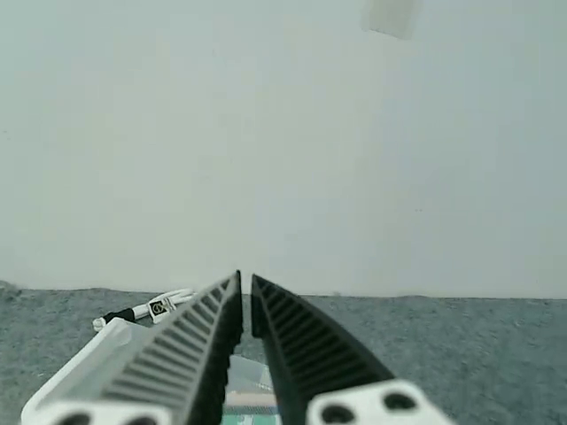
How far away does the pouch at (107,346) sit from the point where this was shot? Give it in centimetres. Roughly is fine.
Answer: 36 cm.
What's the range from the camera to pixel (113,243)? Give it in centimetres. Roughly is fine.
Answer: 49 cm.
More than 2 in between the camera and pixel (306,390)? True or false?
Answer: True.
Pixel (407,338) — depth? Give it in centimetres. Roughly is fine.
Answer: 42 cm.
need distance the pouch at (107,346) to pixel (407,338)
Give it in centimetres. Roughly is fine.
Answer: 29 cm.
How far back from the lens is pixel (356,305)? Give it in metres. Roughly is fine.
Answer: 0.47 m.
